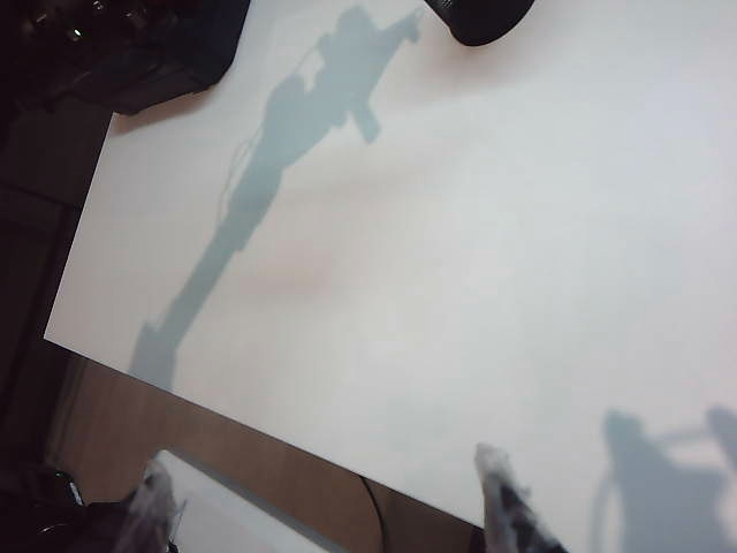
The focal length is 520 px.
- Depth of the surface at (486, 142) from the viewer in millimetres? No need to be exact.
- About 403 mm
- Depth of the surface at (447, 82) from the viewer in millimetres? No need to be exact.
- About 446 mm
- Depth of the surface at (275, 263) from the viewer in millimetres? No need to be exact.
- About 539 mm
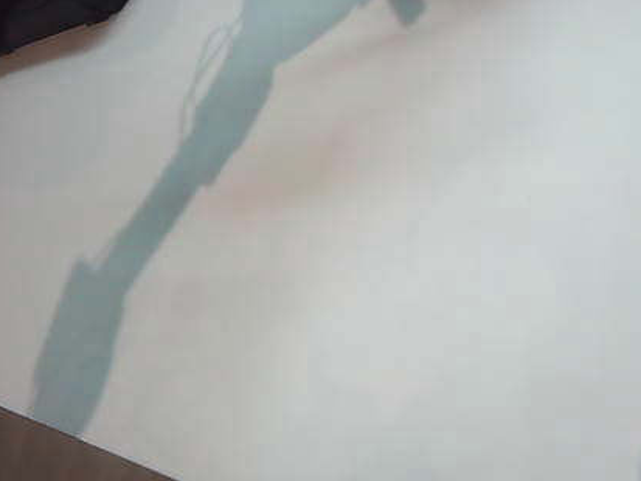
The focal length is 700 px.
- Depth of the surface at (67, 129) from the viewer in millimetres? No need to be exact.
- About 757 mm
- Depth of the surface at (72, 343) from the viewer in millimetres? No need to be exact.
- About 629 mm
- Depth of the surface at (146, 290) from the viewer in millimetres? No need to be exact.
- About 575 mm
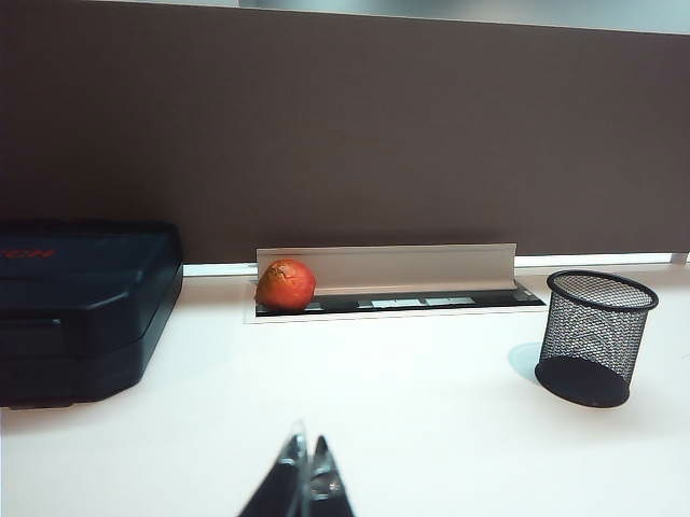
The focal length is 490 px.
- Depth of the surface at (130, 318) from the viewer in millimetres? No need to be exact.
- About 421 mm
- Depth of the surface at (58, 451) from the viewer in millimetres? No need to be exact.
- About 359 mm
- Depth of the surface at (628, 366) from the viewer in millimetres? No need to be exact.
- About 430 mm
